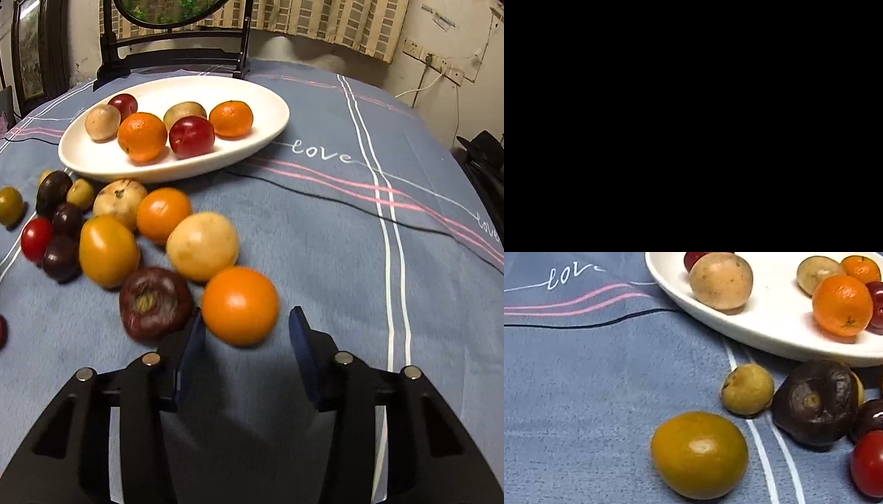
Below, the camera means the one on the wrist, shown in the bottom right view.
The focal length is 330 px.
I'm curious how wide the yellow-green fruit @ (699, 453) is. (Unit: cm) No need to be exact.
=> Just about 4 centimeters.
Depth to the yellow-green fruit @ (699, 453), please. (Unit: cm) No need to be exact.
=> About 13 centimeters.
